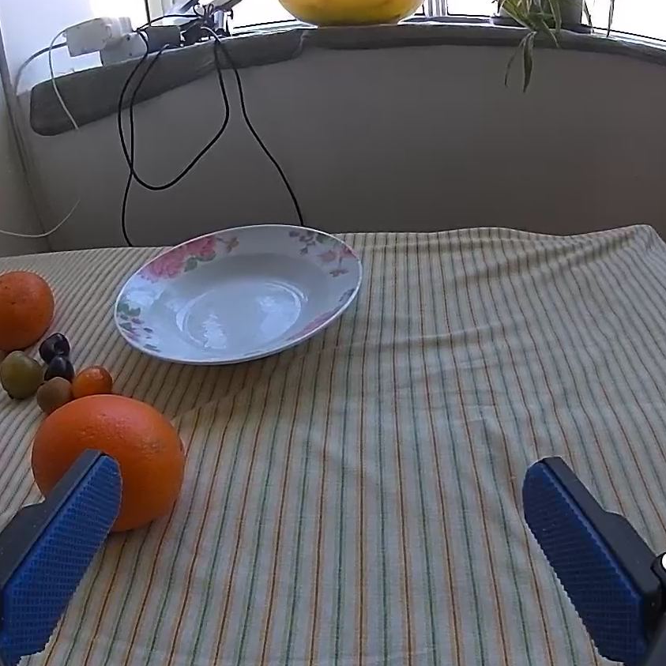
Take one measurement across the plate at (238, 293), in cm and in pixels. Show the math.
Physical size ≈ 17.1 cm
Edges: (117, 327), (361, 262)
Apparent size = √((361 - 117)² + (327 - 262)²) = 253 px
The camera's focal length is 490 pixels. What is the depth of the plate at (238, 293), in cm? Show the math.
Distance from the camera = focal length · physical size / apparent size = 490 · 17.1 / 253 = 33.1 cm
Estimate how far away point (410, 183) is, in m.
0.59
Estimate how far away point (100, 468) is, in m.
0.10
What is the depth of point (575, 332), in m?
0.29
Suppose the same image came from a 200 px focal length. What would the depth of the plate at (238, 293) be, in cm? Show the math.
Distance from the camera = focal length · physical size / apparent size = 200 · 17.1 / 253 = 13.5 cm
